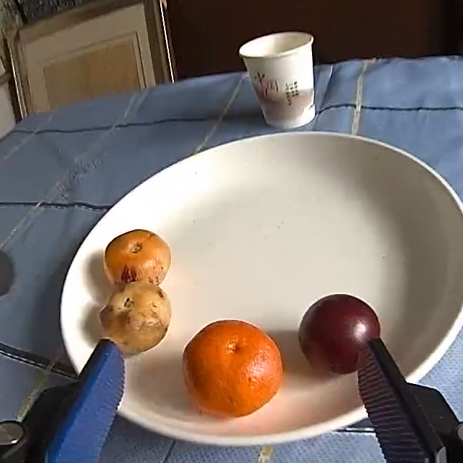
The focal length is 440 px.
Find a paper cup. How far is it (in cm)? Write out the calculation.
Location: (279, 87)
Edge pixels: (250, 81), (313, 80)
Size in pixels = sqrt((313 - 250)^2 + (81 - 80)^2) = 63 px
Actual size: about 6.2 cm
Distance = focal length * actual size / size in pixels = 440 * 6.2 / 63 = 43.3 cm
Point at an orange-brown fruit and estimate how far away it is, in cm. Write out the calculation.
Location: (137, 256)
Edge pixels: (103, 257), (171, 257)
Size in pixels = 171 - 103 = 68 px
Actual size: about 4.5 cm
Distance = focal length * actual size / size in pixels = 440 * 4.5 / 68 = 29.1 cm
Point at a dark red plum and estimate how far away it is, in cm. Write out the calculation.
Location: (338, 332)
Edge pixels: (312, 367), (360, 299)
Size in pixels = sqrt((360 - 312)^2 + (367 - 299)^2) = 83 px
Actual size: about 4.0 cm
Distance = focal length * actual size / size in pixels = 440 * 4.0 / 83 = 21.2 cm
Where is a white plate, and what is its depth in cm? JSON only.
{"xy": [298, 211], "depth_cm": 32.5}
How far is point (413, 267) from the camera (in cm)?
25.7
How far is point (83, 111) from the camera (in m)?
0.626
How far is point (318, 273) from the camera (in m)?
0.277
